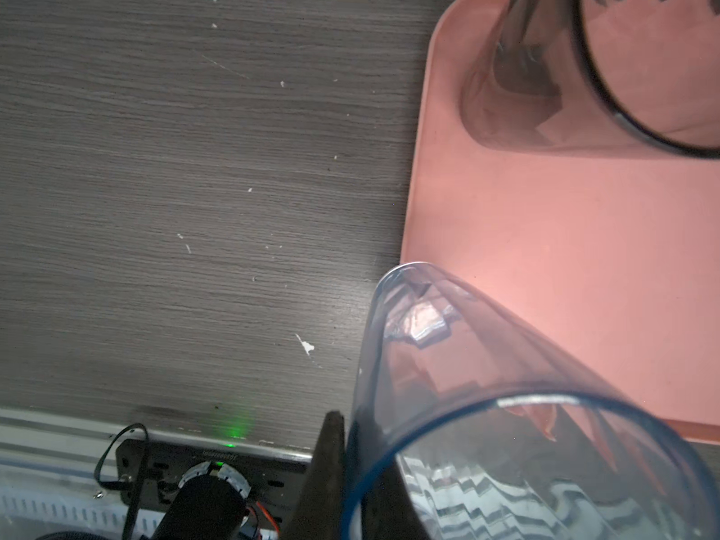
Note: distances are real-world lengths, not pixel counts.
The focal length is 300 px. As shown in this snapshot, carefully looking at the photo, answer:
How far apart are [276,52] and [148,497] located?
399mm

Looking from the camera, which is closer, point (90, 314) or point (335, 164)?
point (335, 164)

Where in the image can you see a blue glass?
(515, 421)

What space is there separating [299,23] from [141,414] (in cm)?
34.1

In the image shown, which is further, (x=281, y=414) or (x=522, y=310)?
(x=281, y=414)

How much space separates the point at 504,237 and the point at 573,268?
5.7 centimetres

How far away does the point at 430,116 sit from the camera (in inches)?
8.02

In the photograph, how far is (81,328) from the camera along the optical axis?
26.3cm

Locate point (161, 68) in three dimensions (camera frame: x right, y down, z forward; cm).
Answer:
(-14.0, -13.3, 20.3)

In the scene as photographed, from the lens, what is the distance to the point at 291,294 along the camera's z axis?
9.67 inches

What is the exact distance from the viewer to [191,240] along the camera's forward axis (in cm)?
23.7

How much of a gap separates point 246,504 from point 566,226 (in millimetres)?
361

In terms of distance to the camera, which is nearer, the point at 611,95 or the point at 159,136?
the point at 611,95

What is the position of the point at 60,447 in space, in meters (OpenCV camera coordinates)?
(-0.298, 0.164, 0.296)

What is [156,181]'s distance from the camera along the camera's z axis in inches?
8.86

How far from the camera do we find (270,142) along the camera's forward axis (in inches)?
8.43

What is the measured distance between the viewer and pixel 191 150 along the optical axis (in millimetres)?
218

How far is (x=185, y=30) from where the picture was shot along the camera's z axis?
19.6cm
